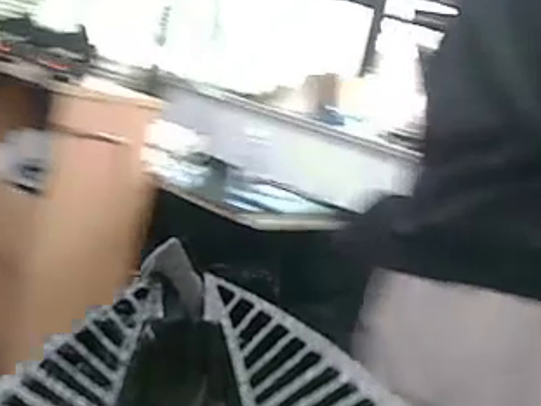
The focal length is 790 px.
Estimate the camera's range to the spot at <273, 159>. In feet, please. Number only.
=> 8.2
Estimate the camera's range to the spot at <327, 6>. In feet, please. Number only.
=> 8.3
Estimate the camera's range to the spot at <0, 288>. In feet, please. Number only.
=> 6.0
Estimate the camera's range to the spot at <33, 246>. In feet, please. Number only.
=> 5.7
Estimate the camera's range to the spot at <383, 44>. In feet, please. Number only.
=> 7.8
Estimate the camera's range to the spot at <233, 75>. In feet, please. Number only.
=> 9.1
